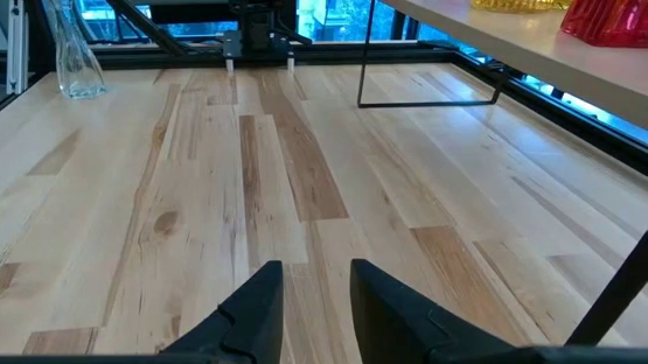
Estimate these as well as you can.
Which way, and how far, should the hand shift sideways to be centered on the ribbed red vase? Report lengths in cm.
right 17
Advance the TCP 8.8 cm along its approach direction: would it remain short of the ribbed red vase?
Yes.
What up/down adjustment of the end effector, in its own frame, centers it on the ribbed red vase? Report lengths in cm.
up 8
